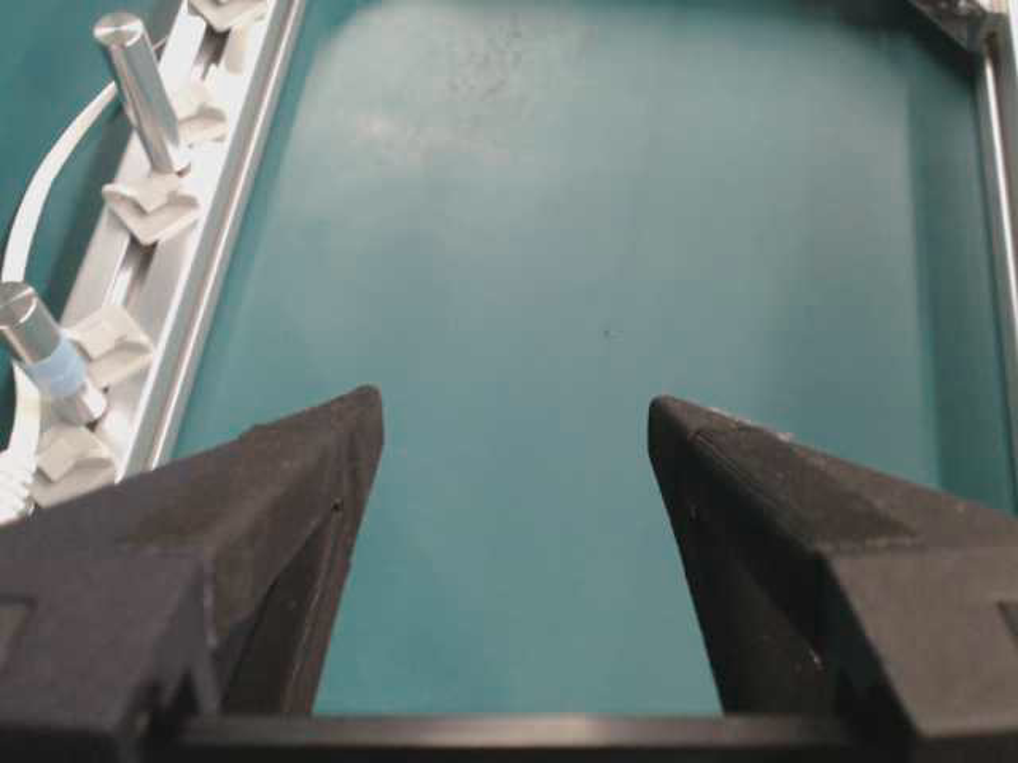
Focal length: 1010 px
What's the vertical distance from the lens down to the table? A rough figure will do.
0.27 metres

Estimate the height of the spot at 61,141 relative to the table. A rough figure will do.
0.00 metres

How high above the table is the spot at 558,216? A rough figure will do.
0.00 metres

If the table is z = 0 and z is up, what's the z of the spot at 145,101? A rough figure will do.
0.06 metres

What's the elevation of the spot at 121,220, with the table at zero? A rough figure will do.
0.03 metres

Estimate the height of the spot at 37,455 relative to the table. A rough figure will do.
0.04 metres

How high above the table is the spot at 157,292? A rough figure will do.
0.03 metres

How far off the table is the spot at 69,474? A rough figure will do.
0.03 metres

